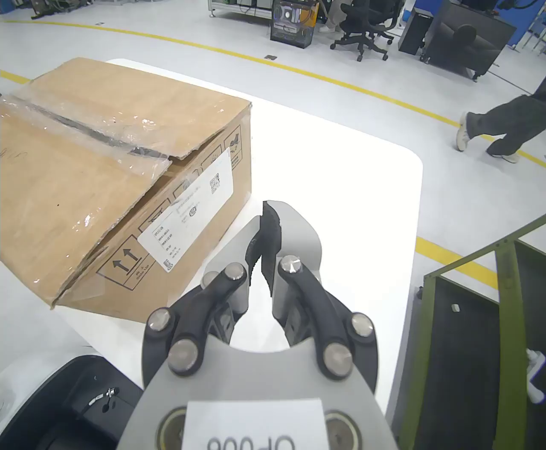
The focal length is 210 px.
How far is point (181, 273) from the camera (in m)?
0.241
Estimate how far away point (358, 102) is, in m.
1.794
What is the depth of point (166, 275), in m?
0.213
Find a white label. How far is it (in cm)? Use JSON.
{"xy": [188, 208], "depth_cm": 19.9}
